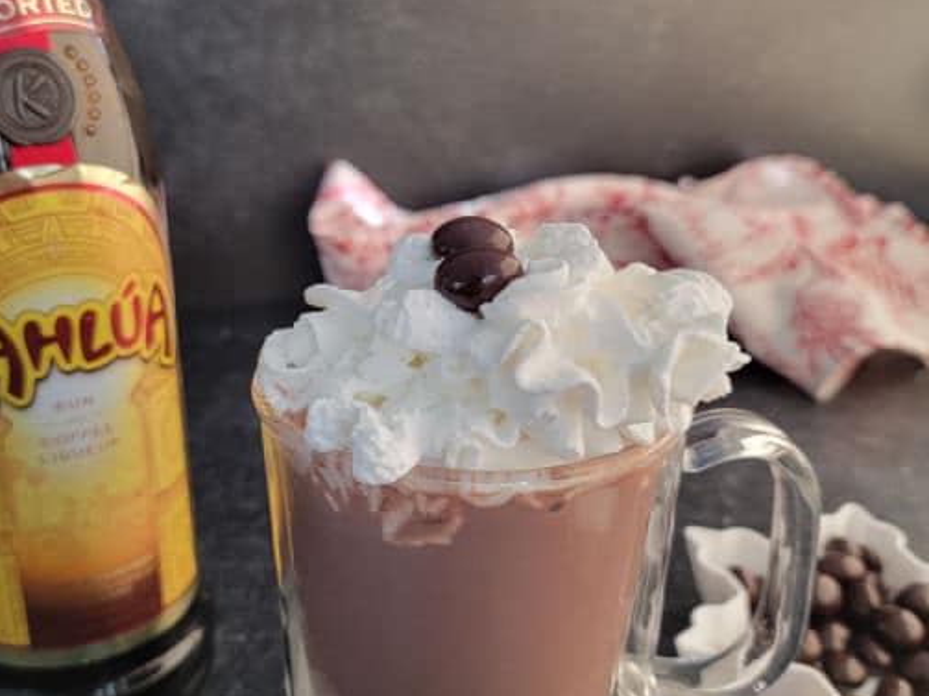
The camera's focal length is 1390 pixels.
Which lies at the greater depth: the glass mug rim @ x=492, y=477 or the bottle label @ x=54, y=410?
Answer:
the bottle label
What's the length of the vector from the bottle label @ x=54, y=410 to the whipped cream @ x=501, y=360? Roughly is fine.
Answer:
129 millimetres
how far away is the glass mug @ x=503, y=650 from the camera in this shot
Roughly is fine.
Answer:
298 millimetres
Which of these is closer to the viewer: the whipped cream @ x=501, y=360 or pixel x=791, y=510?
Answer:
the whipped cream @ x=501, y=360
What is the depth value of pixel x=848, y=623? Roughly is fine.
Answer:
406 millimetres
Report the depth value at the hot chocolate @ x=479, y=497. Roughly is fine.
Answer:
277 millimetres
